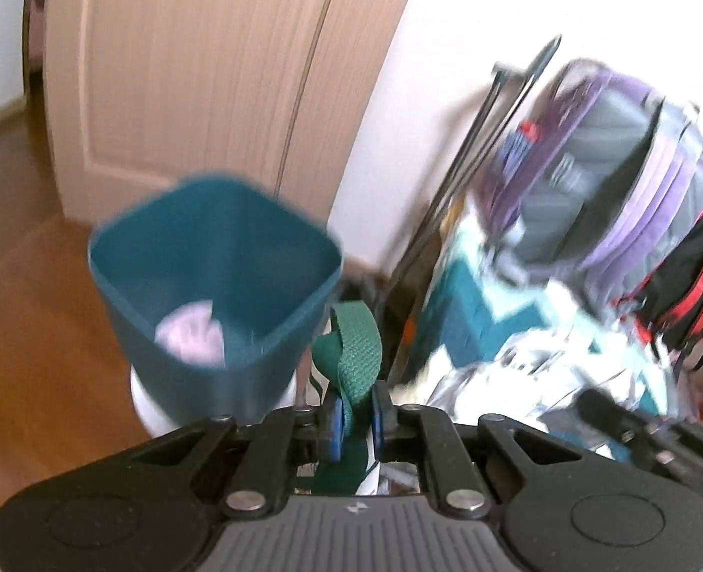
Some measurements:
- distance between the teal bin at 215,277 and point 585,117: 58.2 centimeters.
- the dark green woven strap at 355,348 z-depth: 13.4 centimeters.
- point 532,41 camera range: 51.9 centimeters.
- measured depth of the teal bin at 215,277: 52.3 centimeters.
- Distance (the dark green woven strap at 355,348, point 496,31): 68.3 centimeters.
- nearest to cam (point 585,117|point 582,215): Point 585,117.
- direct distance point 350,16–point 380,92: 19.5 centimeters.
